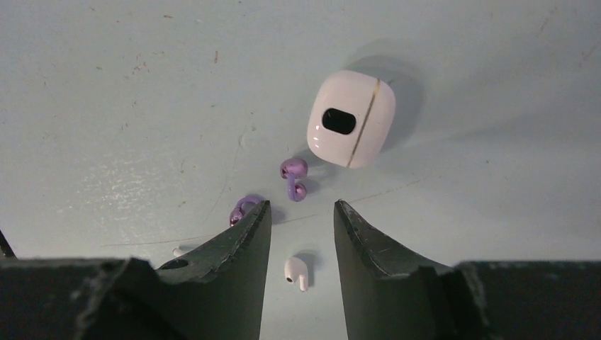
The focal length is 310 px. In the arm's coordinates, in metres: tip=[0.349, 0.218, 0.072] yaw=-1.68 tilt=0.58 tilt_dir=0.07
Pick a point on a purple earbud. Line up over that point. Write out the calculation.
Purple earbud: at (293, 168)
Spot straight below the gripper: (312, 170)
Error right in the image ≈ -0.012 m
Error up in the image ≈ 0.005 m
Image right, in the arm's axes = (cos(yaw), sin(yaw)) = (cos(-1.68), sin(-1.68)) = (-0.109, -0.994)
Image up, in the arm's axes = (-sin(yaw), cos(yaw)) = (0.994, -0.109)
Move = error right · image right + error up · image up = -0.012 · (-0.109, -0.994) + 0.005 · (0.994, -0.109) = (0.006, 0.011) m
Target = tip + move = (0.349, 0.218) + (0.006, 0.011) = (0.355, 0.229) m
Distance to move = √(0.006² + 0.011²) = 0.013 m
Already lined up (within 0.02 m)? 0.013 < 0.02, so yes
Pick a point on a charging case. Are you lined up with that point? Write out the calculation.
Charging case: at (351, 117)
Spot straight below the gripper: (312, 170)
Error right in the image ≈ 0.023 m
Error up in the image ≈ 0.040 m
Image right, in the arm's axes = (cos(yaw), sin(yaw)) = (cos(-1.68), sin(-1.68)) = (-0.109, -0.994)
Image up, in the arm's axes = (-sin(yaw), cos(yaw)) = (0.994, -0.109)
Move = error right · image right + error up · image up = 0.023 · (-0.109, -0.994) + 0.040 · (0.994, -0.109) = (0.037, -0.027) m
Target = tip + move = (0.349, 0.218) + (0.037, -0.027) = (0.386, 0.191) m
Distance to move = √(0.037² + (-0.027)²) = 0.046 m
Lined up (within 0.02 m)? 0.046 ≥ 0.02, so no
